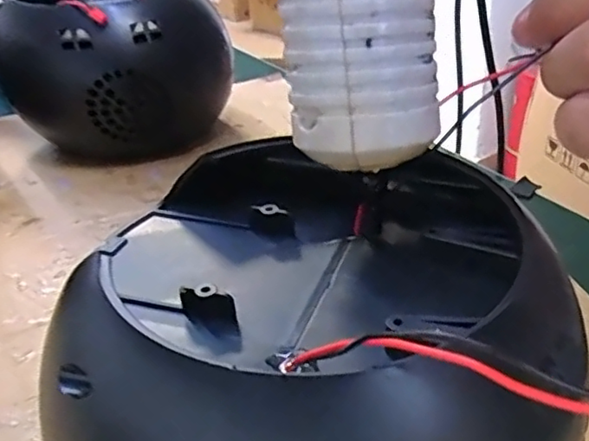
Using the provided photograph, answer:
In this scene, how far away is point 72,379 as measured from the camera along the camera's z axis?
122mm

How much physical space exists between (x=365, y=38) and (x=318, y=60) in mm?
12

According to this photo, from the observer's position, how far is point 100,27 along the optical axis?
0.34 m

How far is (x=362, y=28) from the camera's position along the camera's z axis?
0.13 metres

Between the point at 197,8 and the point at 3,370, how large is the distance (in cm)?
23.6

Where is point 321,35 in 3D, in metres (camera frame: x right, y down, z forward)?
(0.007, -0.041, 0.137)

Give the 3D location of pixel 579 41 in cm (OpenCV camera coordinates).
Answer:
(7.1, -4.5, 14.0)

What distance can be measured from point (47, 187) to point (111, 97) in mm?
67

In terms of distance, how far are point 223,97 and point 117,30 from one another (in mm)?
80

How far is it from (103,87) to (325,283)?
0.783 ft

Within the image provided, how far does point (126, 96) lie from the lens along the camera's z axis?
0.35m

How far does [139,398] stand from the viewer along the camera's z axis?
5.02 inches

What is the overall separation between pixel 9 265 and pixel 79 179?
92mm

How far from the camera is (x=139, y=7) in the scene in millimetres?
355

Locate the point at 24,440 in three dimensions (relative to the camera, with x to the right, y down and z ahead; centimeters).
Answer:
(-8.4, 7.1, 20.7)

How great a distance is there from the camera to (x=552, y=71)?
157mm

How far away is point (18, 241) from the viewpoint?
314mm

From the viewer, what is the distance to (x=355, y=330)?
0.14 metres
